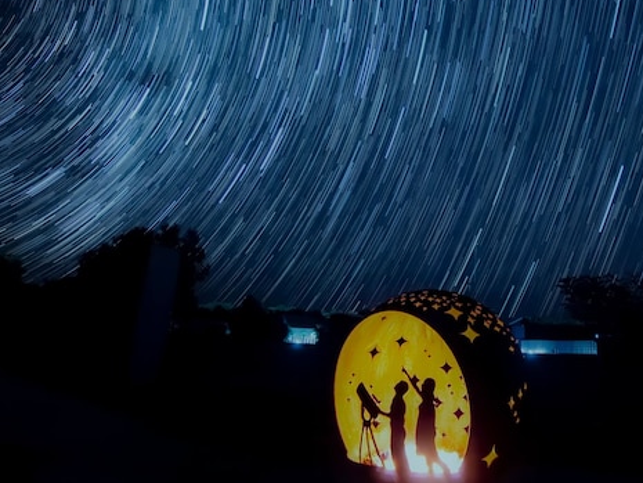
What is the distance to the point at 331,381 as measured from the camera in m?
9.54

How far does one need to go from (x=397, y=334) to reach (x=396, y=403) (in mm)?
1503

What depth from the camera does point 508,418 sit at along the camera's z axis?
7.36 m

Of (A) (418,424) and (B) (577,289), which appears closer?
(A) (418,424)

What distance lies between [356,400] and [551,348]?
26.1 meters

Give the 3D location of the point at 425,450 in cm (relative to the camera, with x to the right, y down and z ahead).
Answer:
(144, 284, 715)

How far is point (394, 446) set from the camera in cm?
749

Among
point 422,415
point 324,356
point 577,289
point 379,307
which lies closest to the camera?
point 422,415

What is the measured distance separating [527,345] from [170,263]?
24.1 m

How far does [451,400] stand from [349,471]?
2463 millimetres

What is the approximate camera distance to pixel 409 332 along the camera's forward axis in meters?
8.71

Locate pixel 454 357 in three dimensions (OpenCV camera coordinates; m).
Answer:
(2.00, 1.74, 7.67)

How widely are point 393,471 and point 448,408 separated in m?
1.44

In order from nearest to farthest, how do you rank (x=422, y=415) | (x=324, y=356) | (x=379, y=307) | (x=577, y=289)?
(x=422, y=415) < (x=379, y=307) < (x=324, y=356) < (x=577, y=289)

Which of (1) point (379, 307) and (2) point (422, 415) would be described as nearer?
(2) point (422, 415)

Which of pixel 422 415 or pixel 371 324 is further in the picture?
pixel 371 324

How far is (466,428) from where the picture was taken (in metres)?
7.77

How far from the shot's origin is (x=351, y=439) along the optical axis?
924 centimetres

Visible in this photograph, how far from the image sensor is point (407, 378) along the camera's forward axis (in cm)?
865

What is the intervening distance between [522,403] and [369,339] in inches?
106

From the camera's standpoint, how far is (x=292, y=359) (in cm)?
1692

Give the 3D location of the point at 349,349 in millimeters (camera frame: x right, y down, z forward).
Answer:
(538, 1872, 9250)

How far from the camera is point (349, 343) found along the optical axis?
925 centimetres
